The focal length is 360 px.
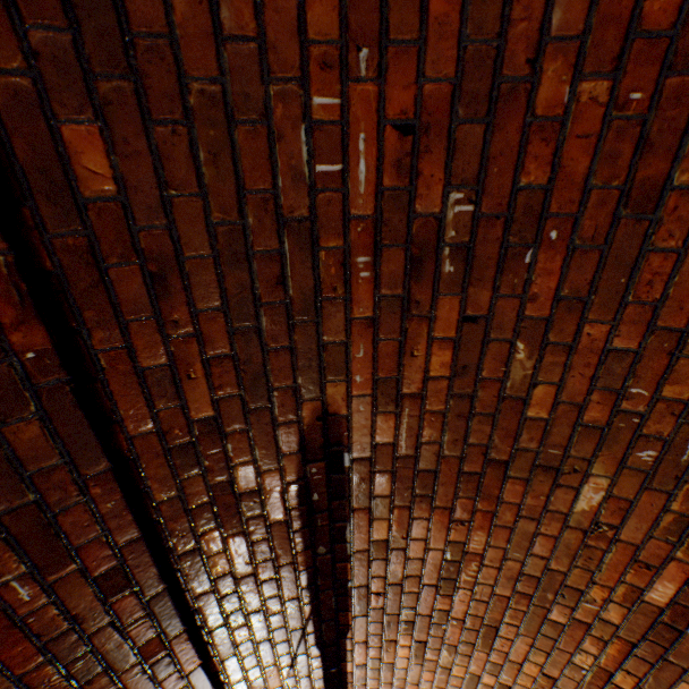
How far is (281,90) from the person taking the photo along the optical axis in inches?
34.6

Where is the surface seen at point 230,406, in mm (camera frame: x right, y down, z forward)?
(-392, 214, 1252)

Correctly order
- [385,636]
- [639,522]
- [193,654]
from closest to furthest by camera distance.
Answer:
[639,522] → [193,654] → [385,636]

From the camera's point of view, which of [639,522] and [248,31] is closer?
[248,31]

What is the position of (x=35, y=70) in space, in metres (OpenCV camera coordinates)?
(-0.62, -0.55, 0.75)

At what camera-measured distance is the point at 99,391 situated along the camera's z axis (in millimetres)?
1067

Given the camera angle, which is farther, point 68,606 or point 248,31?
point 68,606

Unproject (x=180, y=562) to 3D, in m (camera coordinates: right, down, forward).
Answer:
(-0.67, 0.90, 1.49)

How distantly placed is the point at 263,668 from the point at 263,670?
3 centimetres

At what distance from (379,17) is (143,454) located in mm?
1394

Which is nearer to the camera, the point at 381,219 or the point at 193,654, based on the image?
the point at 381,219

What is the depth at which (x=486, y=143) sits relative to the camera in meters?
0.95

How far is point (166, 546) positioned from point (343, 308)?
1.18 m

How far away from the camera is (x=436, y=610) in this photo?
204 centimetres

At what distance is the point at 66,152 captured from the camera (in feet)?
2.69

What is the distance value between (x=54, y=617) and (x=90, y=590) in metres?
0.11

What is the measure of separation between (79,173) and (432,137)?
0.86m

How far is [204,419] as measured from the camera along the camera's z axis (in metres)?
1.25

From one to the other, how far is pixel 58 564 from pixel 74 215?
39.4 inches

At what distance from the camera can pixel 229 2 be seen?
793 millimetres

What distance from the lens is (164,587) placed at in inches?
53.3

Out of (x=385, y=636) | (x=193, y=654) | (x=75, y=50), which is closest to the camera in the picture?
(x=75, y=50)

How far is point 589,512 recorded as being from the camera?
147cm
